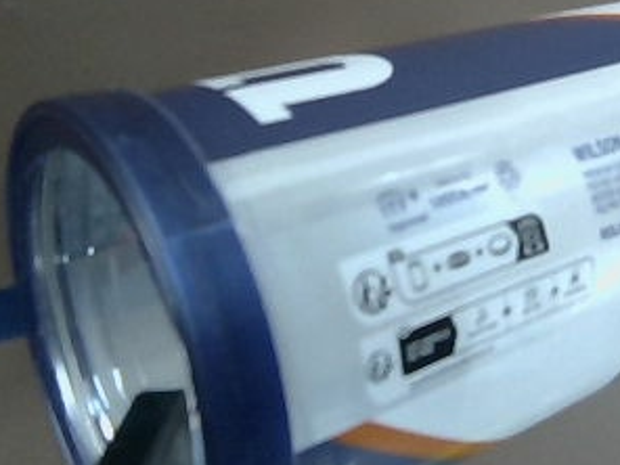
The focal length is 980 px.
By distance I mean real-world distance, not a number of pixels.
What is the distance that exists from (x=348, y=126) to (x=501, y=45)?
0.146 feet

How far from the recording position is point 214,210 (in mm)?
127

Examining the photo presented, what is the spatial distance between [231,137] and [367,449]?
4.6cm

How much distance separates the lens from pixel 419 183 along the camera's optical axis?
140 millimetres

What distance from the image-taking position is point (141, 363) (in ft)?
0.573

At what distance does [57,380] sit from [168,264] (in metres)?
0.066

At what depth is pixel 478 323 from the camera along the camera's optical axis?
141 mm

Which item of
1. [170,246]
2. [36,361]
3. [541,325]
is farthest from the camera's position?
[36,361]

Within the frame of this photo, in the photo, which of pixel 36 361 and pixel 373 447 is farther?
pixel 36 361

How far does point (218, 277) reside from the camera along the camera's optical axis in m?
0.124

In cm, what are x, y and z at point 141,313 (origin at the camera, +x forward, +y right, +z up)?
(17.4, -2.9, -1.4)

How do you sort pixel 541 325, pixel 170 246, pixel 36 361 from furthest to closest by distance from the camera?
pixel 36 361, pixel 541 325, pixel 170 246

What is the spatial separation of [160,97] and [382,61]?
0.039 meters

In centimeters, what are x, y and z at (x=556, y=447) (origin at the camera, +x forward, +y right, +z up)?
(28.7, 7.2, -6.3)

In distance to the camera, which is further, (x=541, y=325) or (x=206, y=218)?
(x=541, y=325)

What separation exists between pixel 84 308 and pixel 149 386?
0.057 feet

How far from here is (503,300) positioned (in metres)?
0.143

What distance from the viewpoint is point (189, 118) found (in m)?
0.138

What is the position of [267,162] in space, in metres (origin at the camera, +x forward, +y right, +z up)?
(0.134, -0.006, 0.010)

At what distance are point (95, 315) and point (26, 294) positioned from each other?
0.54 inches

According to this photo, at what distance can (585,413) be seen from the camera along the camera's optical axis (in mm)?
291

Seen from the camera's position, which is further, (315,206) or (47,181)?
(47,181)

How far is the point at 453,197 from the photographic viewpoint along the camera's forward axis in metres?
0.141
